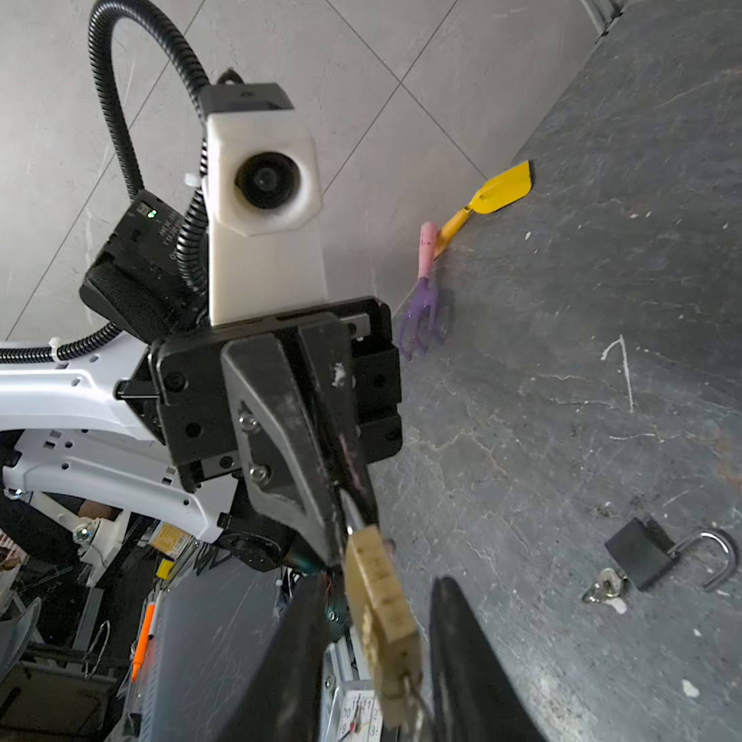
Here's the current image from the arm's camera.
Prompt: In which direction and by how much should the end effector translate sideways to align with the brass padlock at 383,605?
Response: right by 2 mm

